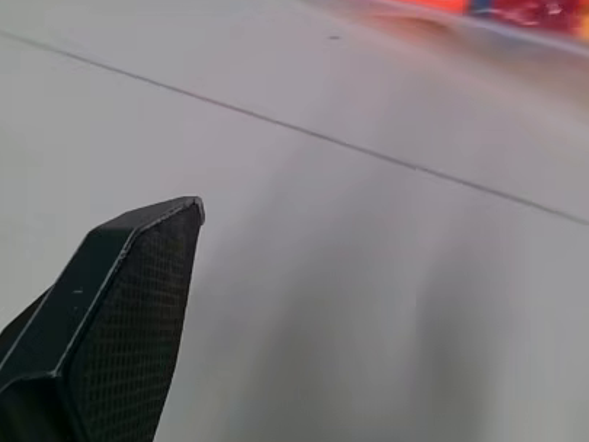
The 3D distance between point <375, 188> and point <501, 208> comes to 6 cm.
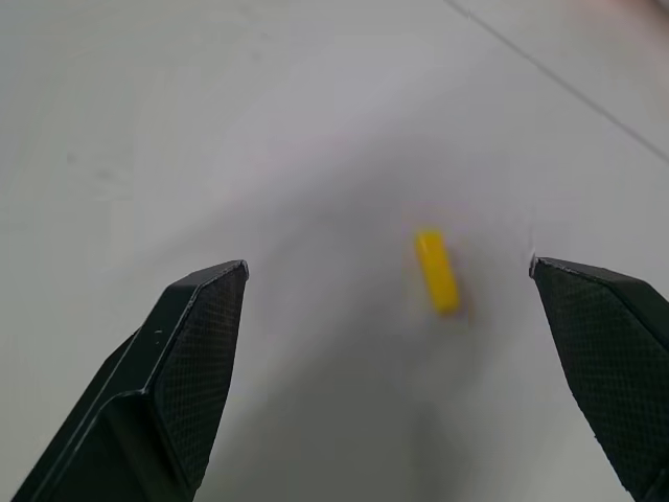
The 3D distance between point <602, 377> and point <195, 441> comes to 7 cm.
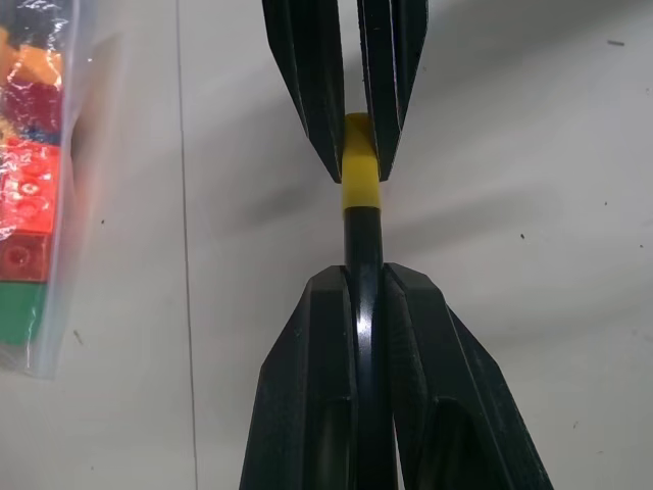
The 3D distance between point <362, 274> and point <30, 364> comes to 29 cm.
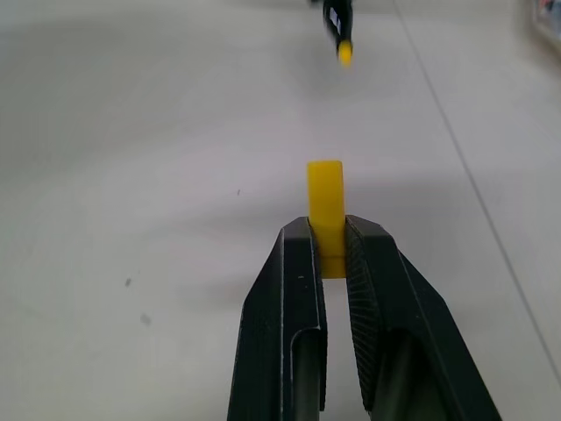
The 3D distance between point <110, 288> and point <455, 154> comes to 26 cm.
